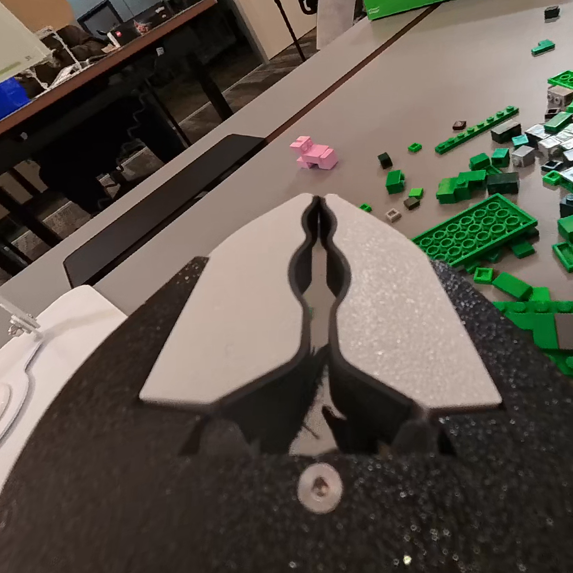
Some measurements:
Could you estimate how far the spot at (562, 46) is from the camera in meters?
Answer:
Roughly 0.267 m from the viewpoint.
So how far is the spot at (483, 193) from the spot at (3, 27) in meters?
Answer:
It comes to 0.336 m.
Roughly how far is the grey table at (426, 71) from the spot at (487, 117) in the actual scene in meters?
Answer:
Around 0.136 m, point to point.
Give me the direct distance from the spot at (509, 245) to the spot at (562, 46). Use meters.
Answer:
Straight line: 0.231 m.
